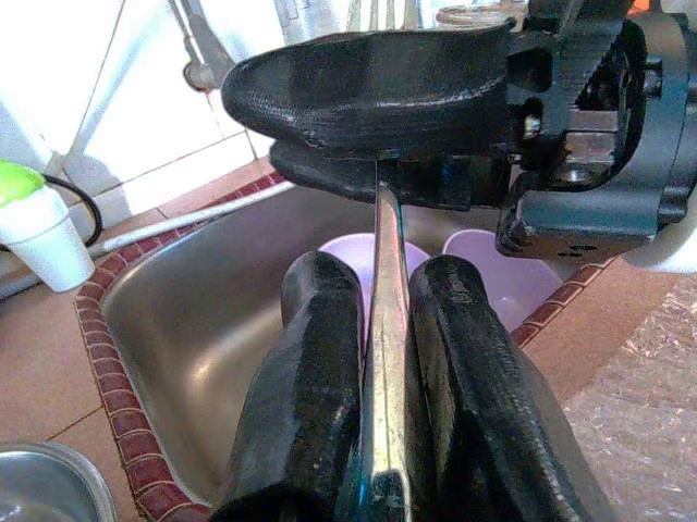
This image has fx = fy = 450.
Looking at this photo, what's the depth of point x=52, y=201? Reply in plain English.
Approximately 13.7 in.

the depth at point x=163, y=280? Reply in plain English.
I'd estimate 16.4 in.

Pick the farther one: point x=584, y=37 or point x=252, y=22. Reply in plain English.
Point x=252, y=22 is the more distant one.

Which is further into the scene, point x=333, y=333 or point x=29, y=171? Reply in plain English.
I think point x=29, y=171.

